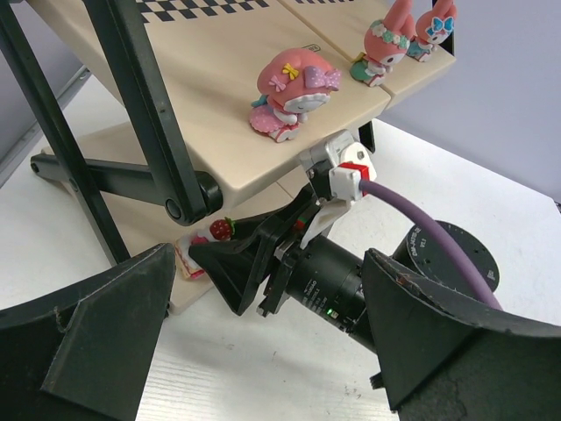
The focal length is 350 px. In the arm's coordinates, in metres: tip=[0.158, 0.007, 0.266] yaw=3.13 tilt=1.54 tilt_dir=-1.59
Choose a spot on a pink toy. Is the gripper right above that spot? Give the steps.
Pink toy: pixel (435, 25)
Going straight down, the gripper lands at: (173, 374)
Gap right in the image ~ 0.187 m
Gap up in the image ~ 0.339 m
Image right, in the arm's axes = (cos(yaw), sin(yaw)) = (cos(3.13), sin(3.13)) = (-1.000, 0.012)
Image up, in the arm's axes = (-sin(yaw), cos(yaw)) = (-0.012, -1.000)
Move = gap right * image right + gap up * image up = 0.187 * (-1.000, 0.012) + 0.339 * (-0.012, -1.000) = (-0.191, -0.337) m
Target = tip + move = (0.158, 0.007) + (-0.191, -0.337) = (-0.033, -0.330) m
Length of the move = sqrt((-0.191)**2 + (-0.337)**2) = 0.387 m
Lined up (within 0.02 m)? 0.387 >= 0.02, so no
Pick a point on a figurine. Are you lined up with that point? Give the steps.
Figurine: pixel (296, 82)
Going straight down, the gripper lands at: (173, 374)
Gap right in the image ~ 0.006 m
Gap up in the image ~ 0.104 m
Image right, in the arm's axes = (cos(yaw), sin(yaw)) = (cos(3.13), sin(3.13)) = (-1.000, 0.012)
Image up, in the arm's axes = (-sin(yaw), cos(yaw)) = (-0.012, -1.000)
Move = gap right * image right + gap up * image up = 0.006 * (-1.000, 0.012) + 0.104 * (-0.012, -1.000) = (-0.007, -0.104) m
Target = tip + move = (0.158, 0.007) + (-0.007, -0.104) = (0.151, -0.097) m
Length of the move = sqrt((-0.007)**2 + (-0.104)**2) = 0.104 m
Lined up (within 0.02 m)? 0.104 >= 0.02, so no
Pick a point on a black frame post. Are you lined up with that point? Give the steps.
Black frame post: pixel (14, 46)
Going straight down, the gripper lands at: (173, 374)
Gap right in the image ~ -0.173 m
Gap up in the image ~ 0.158 m
Image right, in the arm's axes = (cos(yaw), sin(yaw)) = (cos(3.13), sin(3.13)) = (-1.000, 0.012)
Image up, in the arm's axes = (-sin(yaw), cos(yaw)) = (-0.012, -1.000)
Move = gap right * image right + gap up * image up = -0.173 * (-1.000, 0.012) + 0.158 * (-0.012, -1.000) = (0.171, -0.160) m
Target = tip + move = (0.158, 0.007) + (0.171, -0.160) = (0.329, -0.153) m
Length of the move = sqrt(0.171**2 + (-0.160)**2) = 0.234 m
Lined up (within 0.02 m)? 0.234 >= 0.02, so no
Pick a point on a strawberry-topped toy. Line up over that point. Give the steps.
Strawberry-topped toy: pixel (221, 230)
Going straight down, the gripper lands at: (173, 374)
Gap right in the image ~ 0.006 m
Gap up in the image ~ 0.104 m
Image right, in the arm's axes = (cos(yaw), sin(yaw)) = (cos(3.13), sin(3.13)) = (-1.000, 0.012)
Image up, in the arm's axes = (-sin(yaw), cos(yaw)) = (-0.012, -1.000)
Move = gap right * image right + gap up * image up = 0.006 * (-1.000, 0.012) + 0.104 * (-0.012, -1.000) = (-0.007, -0.104) m
Target = tip + move = (0.158, 0.007) + (-0.007, -0.104) = (0.151, -0.097) m
Length of the move = sqrt((-0.007)**2 + (-0.104)**2) = 0.104 m
Lined up already (within 0.02 m)? 0.104 >= 0.02, so no
